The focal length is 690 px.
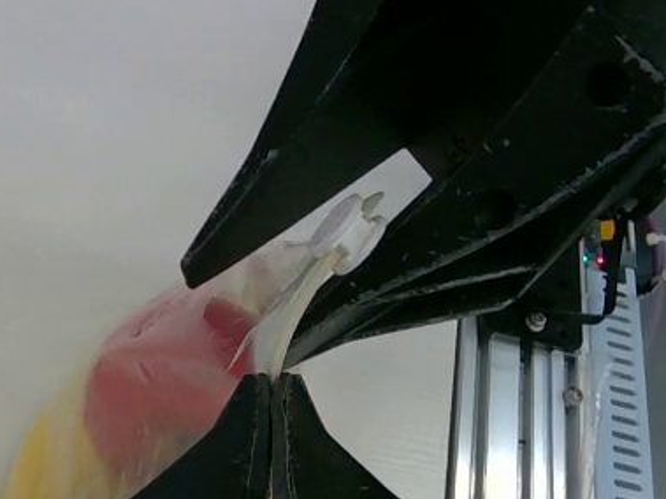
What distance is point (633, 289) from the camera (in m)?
0.520

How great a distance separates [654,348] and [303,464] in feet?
1.529

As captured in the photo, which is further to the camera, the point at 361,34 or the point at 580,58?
the point at 361,34

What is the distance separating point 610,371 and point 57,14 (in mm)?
473

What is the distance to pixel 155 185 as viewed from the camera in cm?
46.0

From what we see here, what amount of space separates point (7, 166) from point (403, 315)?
347mm

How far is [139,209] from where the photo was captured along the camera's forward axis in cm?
44.7

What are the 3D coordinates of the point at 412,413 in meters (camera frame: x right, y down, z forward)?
(0.049, 0.102, 0.425)

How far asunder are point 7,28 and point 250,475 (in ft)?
1.670

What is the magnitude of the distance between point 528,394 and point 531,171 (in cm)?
34.9

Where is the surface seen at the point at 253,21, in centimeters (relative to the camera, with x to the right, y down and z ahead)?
(-6.5, -18.2, 56.4)

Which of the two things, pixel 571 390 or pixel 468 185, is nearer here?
pixel 468 185

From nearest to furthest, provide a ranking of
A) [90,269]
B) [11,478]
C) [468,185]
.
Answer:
[468,185]
[11,478]
[90,269]

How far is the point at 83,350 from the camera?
0.387 metres

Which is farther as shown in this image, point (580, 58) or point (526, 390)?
point (526, 390)

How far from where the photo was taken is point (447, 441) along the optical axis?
1.386 feet

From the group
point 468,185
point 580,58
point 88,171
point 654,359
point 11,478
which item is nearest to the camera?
point 580,58

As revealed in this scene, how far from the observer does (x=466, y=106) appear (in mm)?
179

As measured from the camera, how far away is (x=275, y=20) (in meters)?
0.571

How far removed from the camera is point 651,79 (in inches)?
4.66

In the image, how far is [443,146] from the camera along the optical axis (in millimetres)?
195

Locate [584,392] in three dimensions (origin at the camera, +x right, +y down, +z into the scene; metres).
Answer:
(0.164, 0.095, 0.460)

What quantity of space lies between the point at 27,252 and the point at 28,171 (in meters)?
0.062
